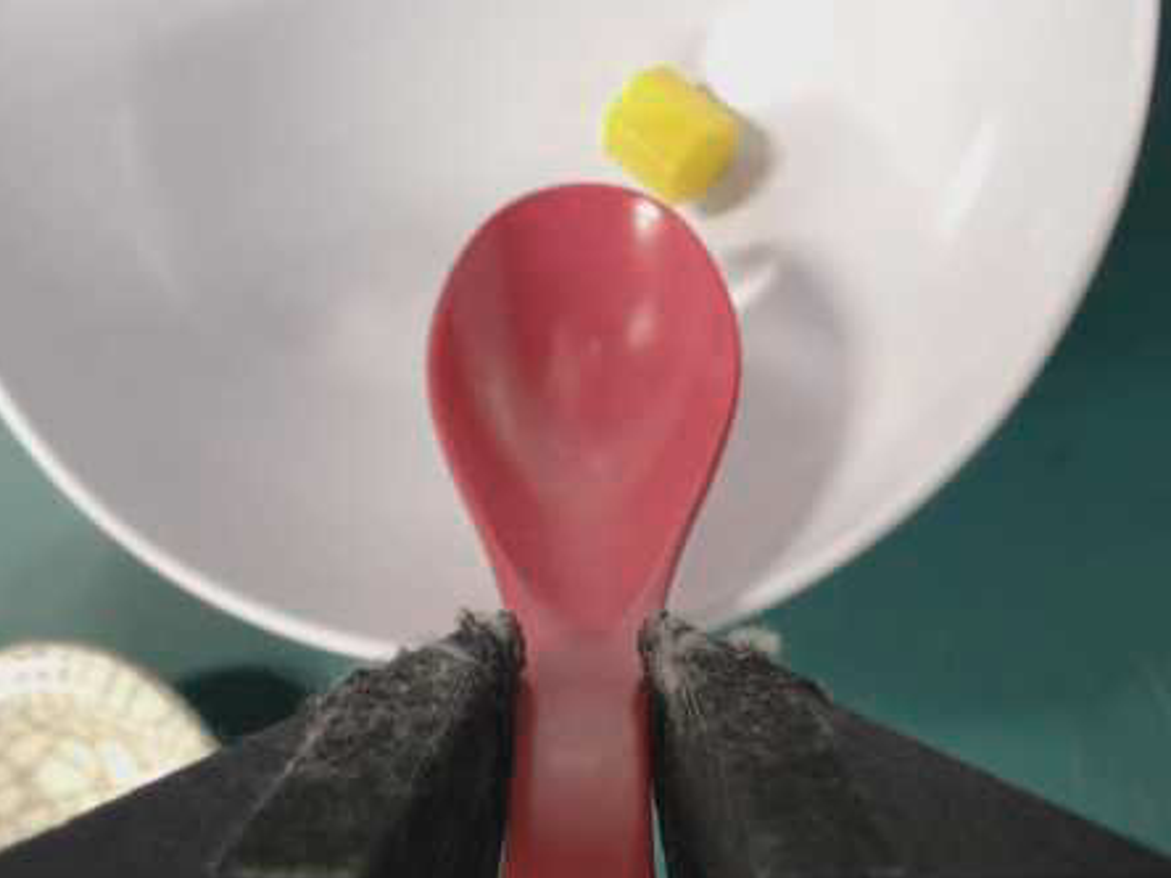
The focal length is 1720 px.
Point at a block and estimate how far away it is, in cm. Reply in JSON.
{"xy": [673, 133], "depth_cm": 23.9}
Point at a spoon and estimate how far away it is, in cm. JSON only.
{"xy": [584, 409], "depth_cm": 19.9}
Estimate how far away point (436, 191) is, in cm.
25.8
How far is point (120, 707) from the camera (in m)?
0.257
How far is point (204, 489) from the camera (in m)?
0.222
